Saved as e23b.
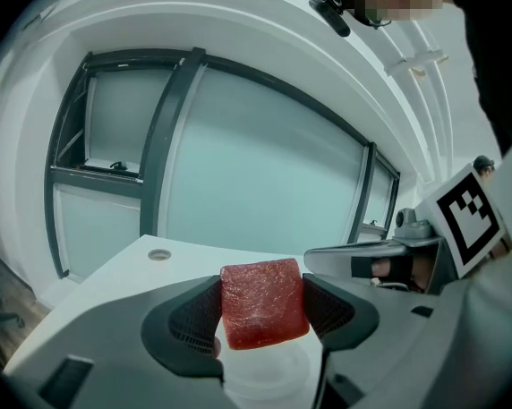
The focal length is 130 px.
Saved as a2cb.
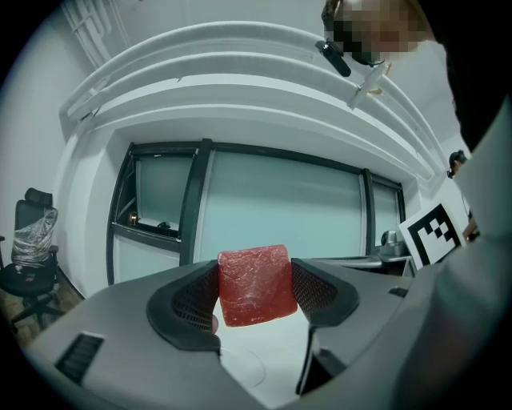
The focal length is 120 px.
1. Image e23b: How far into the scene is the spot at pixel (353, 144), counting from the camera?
About 1.056 metres.
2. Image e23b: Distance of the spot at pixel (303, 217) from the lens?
About 0.992 metres.
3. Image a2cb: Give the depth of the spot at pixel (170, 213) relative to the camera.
About 1.036 metres.
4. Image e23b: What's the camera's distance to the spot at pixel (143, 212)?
About 0.595 metres.
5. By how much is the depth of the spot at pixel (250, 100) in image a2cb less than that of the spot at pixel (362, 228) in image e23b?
0.460 metres.
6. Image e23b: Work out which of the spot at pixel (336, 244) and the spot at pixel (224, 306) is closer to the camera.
The spot at pixel (224, 306).
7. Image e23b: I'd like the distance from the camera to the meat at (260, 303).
About 0.076 metres.
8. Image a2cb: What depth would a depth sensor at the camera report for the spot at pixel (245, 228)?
About 0.915 metres.
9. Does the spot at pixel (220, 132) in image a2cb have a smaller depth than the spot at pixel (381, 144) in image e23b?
Yes.
